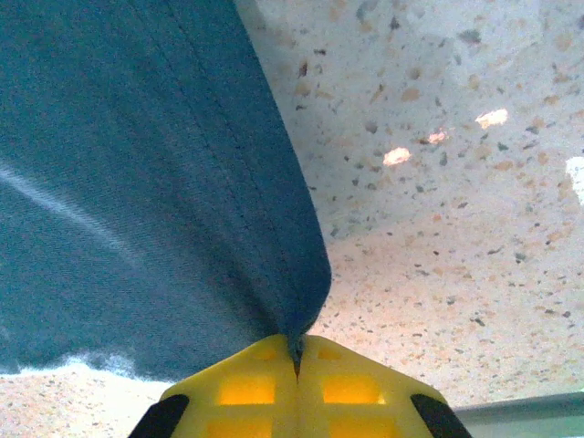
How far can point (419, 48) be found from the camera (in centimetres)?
7.4

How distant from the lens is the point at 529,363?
136 mm

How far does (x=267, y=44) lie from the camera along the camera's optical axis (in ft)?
0.253

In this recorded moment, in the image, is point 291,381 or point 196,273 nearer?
point 291,381

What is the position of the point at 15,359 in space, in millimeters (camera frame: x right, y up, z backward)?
(-133, -66, -169)

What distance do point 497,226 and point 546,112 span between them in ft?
0.107

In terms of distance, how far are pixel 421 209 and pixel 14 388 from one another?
9.40 inches

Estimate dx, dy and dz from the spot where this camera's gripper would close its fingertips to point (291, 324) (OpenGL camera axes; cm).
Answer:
(-0.2, 0.2, -2.2)

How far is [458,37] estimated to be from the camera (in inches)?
2.85

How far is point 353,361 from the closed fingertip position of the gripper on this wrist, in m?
0.022

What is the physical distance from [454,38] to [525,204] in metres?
0.048

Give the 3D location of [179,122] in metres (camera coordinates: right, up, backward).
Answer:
(-0.028, 0.025, -0.088)

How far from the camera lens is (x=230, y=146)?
0.292 feet

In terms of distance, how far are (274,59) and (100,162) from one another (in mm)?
55

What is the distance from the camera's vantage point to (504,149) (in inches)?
3.36

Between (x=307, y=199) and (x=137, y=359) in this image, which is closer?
(x=307, y=199)

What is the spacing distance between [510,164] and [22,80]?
0.120m

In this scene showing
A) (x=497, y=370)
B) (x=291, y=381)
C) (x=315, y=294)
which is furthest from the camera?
(x=497, y=370)

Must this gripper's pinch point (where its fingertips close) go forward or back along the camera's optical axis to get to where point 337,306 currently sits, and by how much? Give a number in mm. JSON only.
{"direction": "forward", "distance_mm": 34}

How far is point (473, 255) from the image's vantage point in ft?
0.349

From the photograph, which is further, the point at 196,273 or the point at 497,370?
the point at 497,370

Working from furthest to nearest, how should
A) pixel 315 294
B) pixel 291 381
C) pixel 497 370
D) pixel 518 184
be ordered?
pixel 497 370
pixel 315 294
pixel 518 184
pixel 291 381

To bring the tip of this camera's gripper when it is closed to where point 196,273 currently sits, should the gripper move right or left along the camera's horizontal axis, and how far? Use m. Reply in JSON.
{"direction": "left", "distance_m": 0.033}

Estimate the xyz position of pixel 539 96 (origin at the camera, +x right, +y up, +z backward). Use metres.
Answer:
(0.054, 0.028, -0.077)

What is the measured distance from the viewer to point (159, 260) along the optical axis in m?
0.115

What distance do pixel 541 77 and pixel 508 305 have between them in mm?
75

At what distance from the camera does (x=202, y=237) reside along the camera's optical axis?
0.108m
